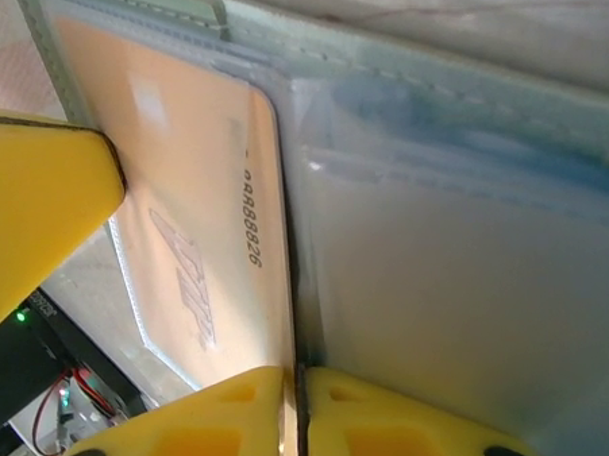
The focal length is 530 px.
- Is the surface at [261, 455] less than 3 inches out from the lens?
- yep
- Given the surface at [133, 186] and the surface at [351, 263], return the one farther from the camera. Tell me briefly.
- The surface at [133, 186] is farther.
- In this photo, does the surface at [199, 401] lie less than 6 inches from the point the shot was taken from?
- yep
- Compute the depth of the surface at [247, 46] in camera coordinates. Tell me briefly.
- It's roughly 2.5 inches from the lens.
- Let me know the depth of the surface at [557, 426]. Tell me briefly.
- 2.6 inches, roughly.
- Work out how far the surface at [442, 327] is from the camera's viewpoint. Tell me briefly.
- About 2.7 inches.
